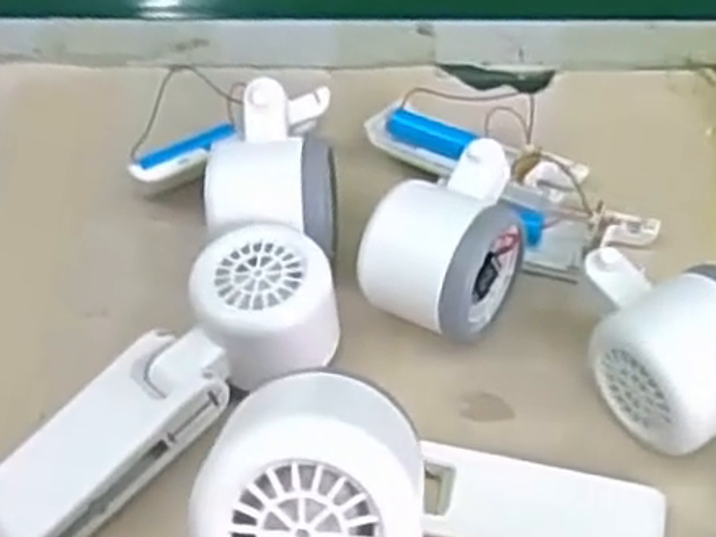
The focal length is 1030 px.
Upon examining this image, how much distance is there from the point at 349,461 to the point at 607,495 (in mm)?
177

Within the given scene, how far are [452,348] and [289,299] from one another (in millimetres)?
82

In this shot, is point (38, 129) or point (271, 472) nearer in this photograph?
point (271, 472)

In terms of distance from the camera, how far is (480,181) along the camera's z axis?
43.8 centimetres

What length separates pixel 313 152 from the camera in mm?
444

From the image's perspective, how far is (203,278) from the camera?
1.356 ft

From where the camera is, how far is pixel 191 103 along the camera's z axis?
1.644 ft

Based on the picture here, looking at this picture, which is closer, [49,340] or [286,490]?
[286,490]

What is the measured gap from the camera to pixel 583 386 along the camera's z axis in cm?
42.5

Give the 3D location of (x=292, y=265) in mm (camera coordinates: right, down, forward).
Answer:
(-26, -1, 414)

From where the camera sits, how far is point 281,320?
1.319 feet

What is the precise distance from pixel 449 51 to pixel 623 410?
0.238 metres

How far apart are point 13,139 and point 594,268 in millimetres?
297

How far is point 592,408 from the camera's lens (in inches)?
16.41

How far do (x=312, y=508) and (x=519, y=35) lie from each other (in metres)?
0.372

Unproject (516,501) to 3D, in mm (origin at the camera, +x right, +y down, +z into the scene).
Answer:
(60, 89, 388)

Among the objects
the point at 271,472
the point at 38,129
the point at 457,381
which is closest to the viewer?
the point at 271,472

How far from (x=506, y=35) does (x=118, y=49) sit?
0.211 m

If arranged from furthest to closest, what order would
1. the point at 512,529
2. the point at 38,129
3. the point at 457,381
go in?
the point at 38,129 > the point at 457,381 > the point at 512,529

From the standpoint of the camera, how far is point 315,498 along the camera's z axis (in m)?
0.250

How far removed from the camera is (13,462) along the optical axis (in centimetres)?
38.9

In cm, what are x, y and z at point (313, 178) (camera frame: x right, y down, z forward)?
(-1.9, -3.9, 44.5)
